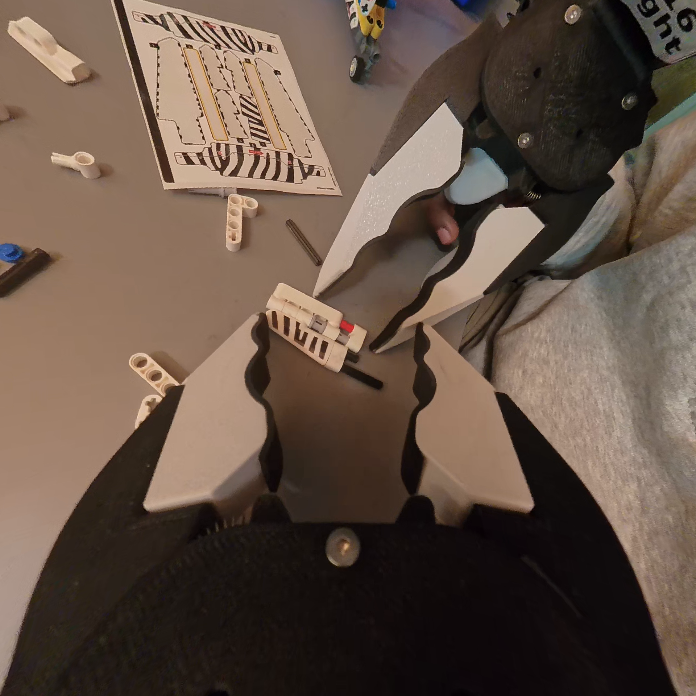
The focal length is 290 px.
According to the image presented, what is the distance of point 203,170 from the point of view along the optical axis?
159 millimetres

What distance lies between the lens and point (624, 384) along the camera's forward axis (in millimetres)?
195

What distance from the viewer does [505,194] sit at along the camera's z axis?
15.2 cm

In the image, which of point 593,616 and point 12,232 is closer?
point 593,616

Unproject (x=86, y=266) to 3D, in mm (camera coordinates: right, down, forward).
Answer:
(-115, -36, 128)

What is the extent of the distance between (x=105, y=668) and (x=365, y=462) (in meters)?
0.122

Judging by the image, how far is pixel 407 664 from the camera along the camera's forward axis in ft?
0.127

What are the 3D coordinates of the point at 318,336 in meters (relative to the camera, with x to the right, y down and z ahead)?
(-0.015, -0.006, 0.152)

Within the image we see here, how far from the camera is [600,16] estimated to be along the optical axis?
0.367 feet

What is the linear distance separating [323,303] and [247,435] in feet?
0.352

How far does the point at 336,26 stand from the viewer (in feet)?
0.837

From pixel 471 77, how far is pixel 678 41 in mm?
66

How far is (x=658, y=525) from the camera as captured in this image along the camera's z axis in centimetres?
16.1

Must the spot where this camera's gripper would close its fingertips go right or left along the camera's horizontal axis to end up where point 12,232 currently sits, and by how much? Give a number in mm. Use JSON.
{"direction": "left", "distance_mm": 139}

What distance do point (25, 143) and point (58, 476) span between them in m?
0.149

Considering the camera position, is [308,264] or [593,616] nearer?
[593,616]

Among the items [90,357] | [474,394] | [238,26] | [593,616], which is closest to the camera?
[593,616]

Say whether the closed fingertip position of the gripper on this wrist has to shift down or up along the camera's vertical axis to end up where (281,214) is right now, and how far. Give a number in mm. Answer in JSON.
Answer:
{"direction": "up", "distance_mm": 67}

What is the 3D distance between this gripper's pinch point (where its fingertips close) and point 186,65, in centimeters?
18.8

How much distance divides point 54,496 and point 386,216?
17.1 centimetres

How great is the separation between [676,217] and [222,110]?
12.19 inches

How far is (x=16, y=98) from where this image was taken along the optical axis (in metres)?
0.137

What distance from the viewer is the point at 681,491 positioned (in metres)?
0.162

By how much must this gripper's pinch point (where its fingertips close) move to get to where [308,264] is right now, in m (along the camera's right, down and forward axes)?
(-0.023, -0.035, 0.021)

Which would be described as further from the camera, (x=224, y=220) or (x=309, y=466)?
(x=224, y=220)

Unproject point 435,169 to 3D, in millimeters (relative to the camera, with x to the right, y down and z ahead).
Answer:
(40, -80, 131)

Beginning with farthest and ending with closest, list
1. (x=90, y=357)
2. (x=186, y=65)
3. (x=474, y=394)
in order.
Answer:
(x=186, y=65), (x=90, y=357), (x=474, y=394)
